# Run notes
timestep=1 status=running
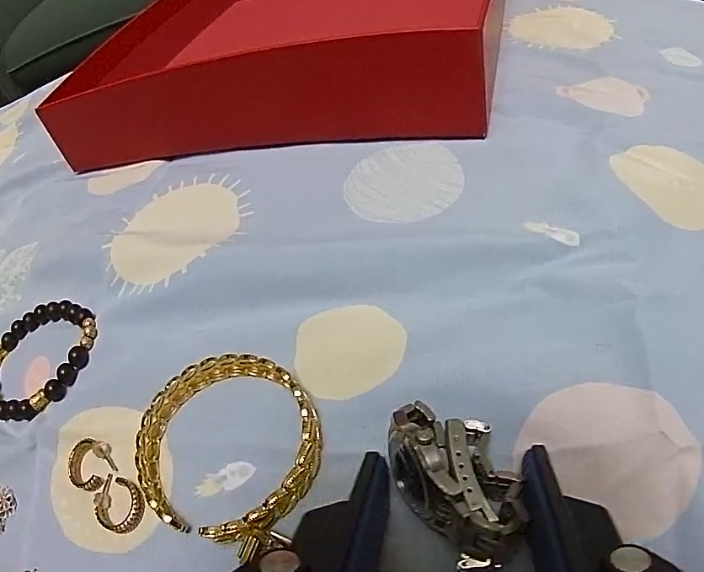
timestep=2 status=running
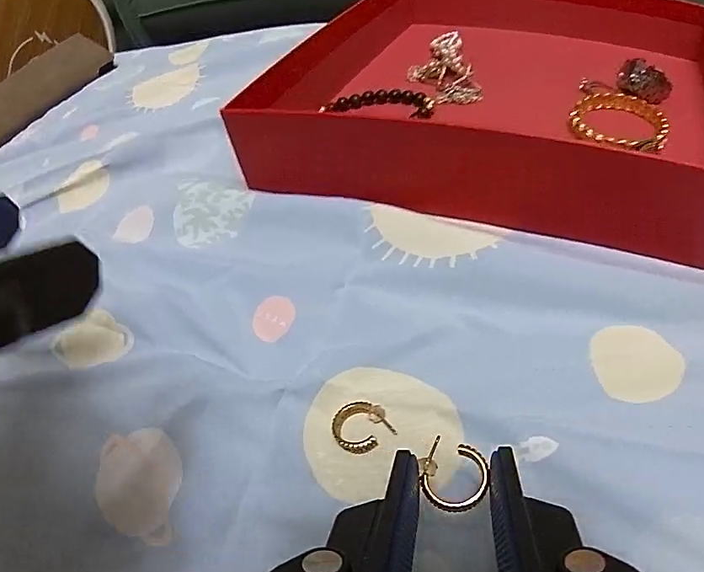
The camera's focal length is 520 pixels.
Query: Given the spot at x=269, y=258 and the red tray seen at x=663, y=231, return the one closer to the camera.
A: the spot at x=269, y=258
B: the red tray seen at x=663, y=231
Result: B
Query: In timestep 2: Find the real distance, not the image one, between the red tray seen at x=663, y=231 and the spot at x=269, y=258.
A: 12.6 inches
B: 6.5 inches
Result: B
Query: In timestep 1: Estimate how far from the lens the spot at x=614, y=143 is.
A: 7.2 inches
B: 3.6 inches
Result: A
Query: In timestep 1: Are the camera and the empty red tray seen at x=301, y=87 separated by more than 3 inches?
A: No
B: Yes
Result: B
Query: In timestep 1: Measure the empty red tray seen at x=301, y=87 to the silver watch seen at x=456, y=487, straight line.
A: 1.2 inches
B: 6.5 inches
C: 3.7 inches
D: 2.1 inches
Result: B
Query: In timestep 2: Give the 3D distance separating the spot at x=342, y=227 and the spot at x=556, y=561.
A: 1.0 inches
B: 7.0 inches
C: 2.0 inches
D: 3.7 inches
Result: B
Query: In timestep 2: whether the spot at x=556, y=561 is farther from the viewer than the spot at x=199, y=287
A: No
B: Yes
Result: A
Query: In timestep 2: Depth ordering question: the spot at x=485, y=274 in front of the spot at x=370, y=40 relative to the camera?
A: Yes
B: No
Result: A
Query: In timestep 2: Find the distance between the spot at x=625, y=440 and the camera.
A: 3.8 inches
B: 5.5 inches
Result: B
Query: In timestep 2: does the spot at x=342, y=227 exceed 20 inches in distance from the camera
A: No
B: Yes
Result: A
